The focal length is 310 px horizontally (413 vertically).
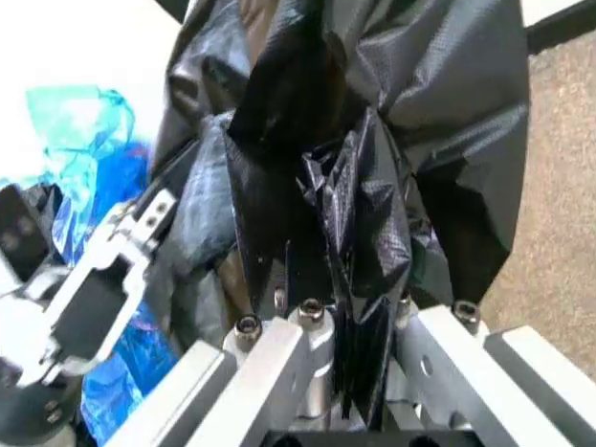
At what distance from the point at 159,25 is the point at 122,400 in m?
0.592

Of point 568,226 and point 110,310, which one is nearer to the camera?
point 110,310

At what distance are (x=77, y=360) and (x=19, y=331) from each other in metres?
0.034

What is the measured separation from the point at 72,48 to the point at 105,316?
554mm

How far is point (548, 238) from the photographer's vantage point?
0.456 metres

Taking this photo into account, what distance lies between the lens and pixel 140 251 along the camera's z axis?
185 millimetres

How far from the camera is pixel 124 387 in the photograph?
0.686m

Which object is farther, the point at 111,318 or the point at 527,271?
the point at 527,271

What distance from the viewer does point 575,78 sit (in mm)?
480

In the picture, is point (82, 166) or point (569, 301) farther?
point (82, 166)

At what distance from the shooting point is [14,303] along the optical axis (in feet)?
0.588

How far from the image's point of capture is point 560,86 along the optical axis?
1.606 feet

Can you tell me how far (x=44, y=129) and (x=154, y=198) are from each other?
0.618 meters

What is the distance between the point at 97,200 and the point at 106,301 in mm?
556

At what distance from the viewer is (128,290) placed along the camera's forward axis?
0.604 ft

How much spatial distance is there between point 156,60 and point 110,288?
494 millimetres

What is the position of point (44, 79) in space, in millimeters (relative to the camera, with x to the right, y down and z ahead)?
(-516, -219, 617)

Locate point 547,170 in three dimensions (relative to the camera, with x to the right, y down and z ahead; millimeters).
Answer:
(379, -60, 475)

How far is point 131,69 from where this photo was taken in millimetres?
590

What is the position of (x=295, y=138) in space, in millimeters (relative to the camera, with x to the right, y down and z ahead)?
(-1, -27, 133)

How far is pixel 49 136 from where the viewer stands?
617mm

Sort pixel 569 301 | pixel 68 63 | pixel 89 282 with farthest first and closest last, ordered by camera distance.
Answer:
1. pixel 68 63
2. pixel 569 301
3. pixel 89 282

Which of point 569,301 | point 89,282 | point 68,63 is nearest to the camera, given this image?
point 89,282
